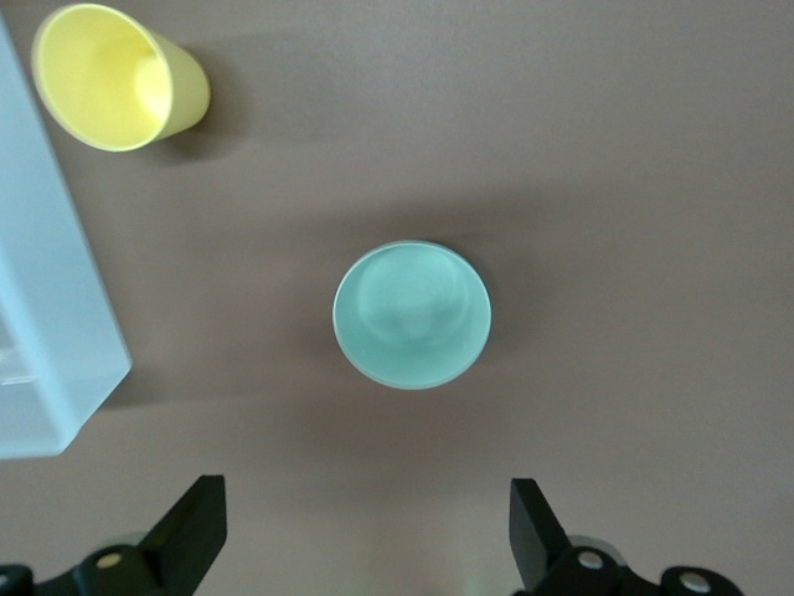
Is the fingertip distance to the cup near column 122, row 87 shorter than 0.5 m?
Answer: yes
